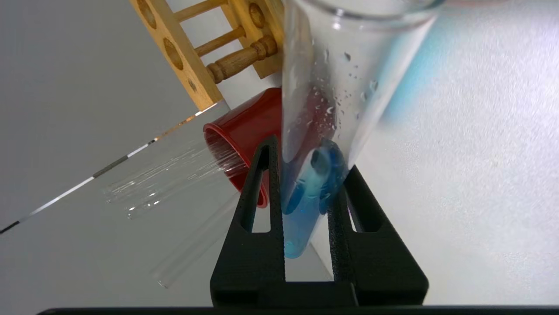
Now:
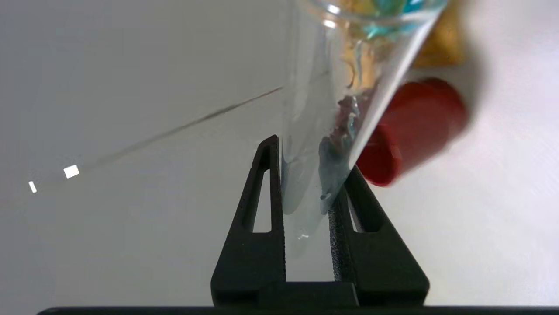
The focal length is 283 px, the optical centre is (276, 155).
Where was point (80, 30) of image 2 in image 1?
out of view
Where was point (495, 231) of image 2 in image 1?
[407, 224]
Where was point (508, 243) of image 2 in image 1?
[422, 234]
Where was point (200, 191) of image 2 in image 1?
[110, 256]
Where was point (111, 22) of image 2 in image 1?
out of view
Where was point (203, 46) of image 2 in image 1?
[75, 99]
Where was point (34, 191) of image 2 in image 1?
out of view
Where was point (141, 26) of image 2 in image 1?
out of view
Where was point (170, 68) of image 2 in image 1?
[39, 129]
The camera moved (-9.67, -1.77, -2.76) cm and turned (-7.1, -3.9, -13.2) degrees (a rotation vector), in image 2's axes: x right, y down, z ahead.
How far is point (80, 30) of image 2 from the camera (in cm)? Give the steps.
In image 1: out of view, so can't triangulate
Depth by eye ≈ 31.1 cm
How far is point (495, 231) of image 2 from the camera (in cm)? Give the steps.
In image 1: (407, 224)
Lens distortion: small
With the camera's turn undone = (407, 224) rotated by (7.1, 3.9, 13.2) degrees = (411, 220)
Shift in x = 411 - 495 = -84 px
Pixels from centre = 411 - 276 = 135 px
Depth = (focal length × move right - pixels from centre × move ahead) / shift = (283 × (-9.67) - 135 × (-2.76)) / (-84) = (-2736.61 - (-372.6)) / (-84) = -2364.01 / (-84) = 28.1 cm
